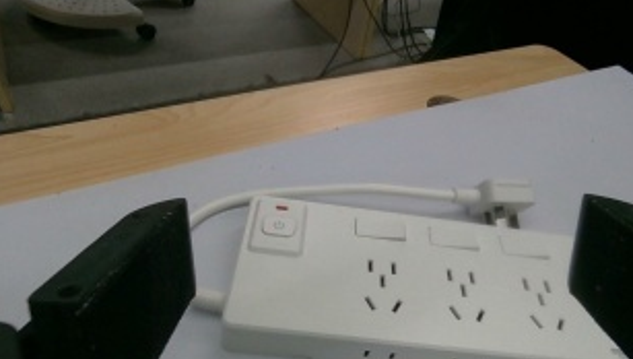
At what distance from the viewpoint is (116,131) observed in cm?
36.0

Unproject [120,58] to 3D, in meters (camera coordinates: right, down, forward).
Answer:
(-0.674, -0.415, 1.568)

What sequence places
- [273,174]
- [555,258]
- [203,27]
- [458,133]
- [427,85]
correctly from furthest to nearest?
[203,27], [427,85], [458,133], [273,174], [555,258]

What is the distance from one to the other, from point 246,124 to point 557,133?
0.281 meters

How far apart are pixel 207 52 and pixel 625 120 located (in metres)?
1.487

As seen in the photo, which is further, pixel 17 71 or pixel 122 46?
pixel 122 46

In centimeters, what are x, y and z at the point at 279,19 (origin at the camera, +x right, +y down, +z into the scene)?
(-15.7, -68.5, 193.6)

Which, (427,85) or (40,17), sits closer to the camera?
(427,85)

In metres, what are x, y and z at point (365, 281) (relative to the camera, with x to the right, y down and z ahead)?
(0.026, 0.053, 0.230)

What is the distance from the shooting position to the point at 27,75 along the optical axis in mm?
1437

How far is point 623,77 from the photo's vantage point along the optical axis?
507mm

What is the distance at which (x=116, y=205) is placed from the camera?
10.99 inches

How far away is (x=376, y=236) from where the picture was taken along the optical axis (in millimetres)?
252

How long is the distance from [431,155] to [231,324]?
215 mm

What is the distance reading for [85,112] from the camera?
1.345 m

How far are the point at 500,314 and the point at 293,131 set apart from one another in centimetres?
23.0

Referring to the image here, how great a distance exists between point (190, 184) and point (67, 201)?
73 mm

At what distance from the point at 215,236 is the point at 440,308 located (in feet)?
0.446

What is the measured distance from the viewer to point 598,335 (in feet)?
0.731

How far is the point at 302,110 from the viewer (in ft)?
1.360

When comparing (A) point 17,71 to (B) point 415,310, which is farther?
(A) point 17,71

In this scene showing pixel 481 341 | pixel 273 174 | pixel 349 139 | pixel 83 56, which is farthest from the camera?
pixel 83 56

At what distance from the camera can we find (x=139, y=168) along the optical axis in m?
0.335
